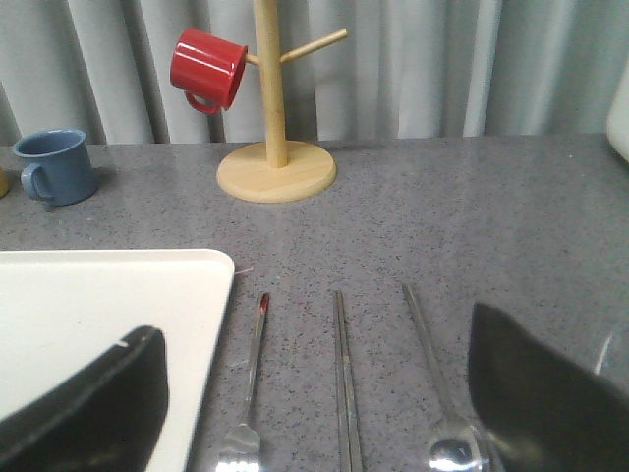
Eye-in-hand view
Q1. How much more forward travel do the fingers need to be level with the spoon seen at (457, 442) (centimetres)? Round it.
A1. 14 cm

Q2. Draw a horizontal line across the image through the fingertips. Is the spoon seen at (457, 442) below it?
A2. Yes

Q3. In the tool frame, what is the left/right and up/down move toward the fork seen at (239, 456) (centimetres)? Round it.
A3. Left: 5 cm / down: 17 cm

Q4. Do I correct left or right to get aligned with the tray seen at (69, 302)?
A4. Left

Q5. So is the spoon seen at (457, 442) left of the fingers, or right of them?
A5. Right

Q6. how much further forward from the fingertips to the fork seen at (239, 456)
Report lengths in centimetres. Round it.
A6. 13 cm

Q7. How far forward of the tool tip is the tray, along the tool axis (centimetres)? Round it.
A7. 27 cm

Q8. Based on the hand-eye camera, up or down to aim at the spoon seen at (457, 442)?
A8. Down

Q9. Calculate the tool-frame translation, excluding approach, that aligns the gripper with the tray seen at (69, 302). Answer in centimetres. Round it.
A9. Left: 21 cm / down: 14 cm

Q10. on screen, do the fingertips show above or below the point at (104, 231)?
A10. Below

